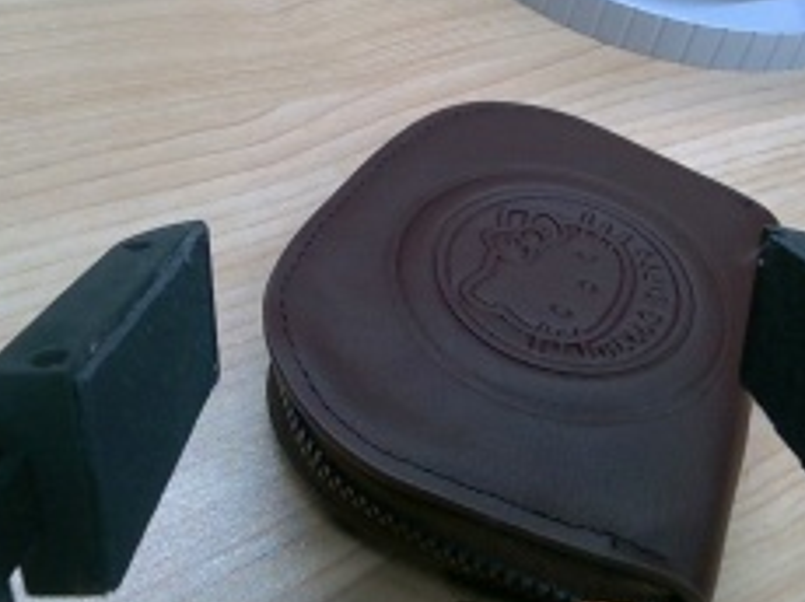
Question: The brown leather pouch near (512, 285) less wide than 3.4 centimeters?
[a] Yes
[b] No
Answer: b

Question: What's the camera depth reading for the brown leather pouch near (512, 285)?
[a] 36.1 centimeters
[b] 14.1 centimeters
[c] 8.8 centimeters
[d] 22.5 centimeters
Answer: b

